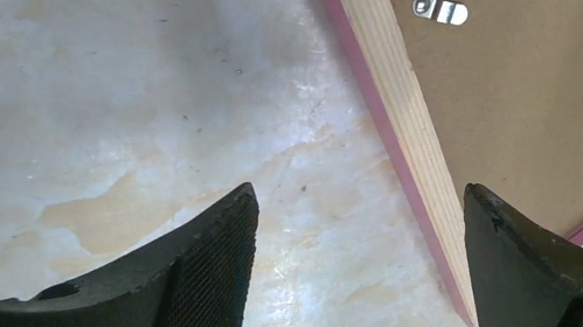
the small metal clip seen at (434, 8) side relative to gripper (left/right): Right.
forward gap from fingertips along the approach axis to the small metal clip seen at (434, 8): 7 cm.
